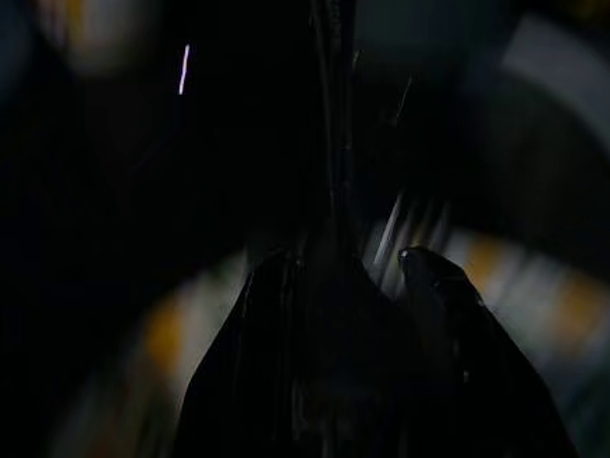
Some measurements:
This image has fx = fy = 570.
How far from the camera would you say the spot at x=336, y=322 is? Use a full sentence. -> The spot at x=336, y=322 has a depth from the camera of 8.8 cm.
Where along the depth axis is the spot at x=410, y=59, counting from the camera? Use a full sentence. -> Relative to the camera, the spot at x=410, y=59 sits at a depth of 30.6 cm.
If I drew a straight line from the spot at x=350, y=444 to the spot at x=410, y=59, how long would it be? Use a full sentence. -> The 3D distance between the spot at x=350, y=444 and the spot at x=410, y=59 comes to 26.8 cm.
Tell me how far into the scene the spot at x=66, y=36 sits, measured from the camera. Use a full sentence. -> In this image, the depth of the spot at x=66, y=36 is roughly 33.9 cm.
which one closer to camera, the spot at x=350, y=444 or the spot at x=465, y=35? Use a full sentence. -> Comparing the spot at x=350, y=444 and the spot at x=465, y=35, the smaller distance from the camera belongs to the spot at x=350, y=444.
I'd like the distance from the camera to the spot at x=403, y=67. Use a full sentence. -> The range from the camera to the spot at x=403, y=67 is 31.1 cm.
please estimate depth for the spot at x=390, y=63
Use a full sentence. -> The picture puts the spot at x=390, y=63 at a depth of 31.1 cm.
